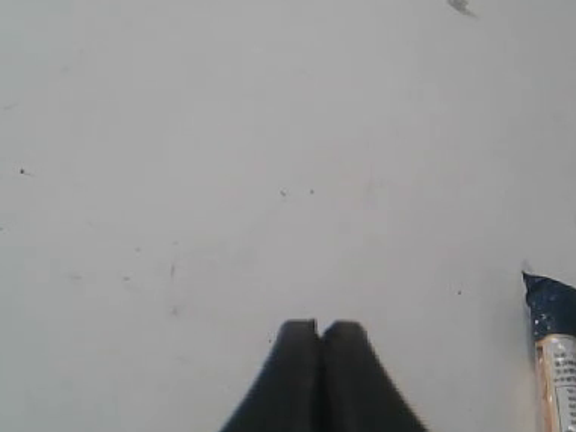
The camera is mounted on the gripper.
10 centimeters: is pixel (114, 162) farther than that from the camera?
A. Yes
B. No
A
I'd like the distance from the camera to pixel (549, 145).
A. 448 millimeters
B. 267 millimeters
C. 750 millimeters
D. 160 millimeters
A
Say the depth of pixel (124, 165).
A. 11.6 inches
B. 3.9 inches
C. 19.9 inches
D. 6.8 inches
A
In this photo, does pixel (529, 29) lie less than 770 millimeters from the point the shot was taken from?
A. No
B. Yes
B
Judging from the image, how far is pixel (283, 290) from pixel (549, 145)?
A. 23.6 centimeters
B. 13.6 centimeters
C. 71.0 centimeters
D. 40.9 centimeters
A
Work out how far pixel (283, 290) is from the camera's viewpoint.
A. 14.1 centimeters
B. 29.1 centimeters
B
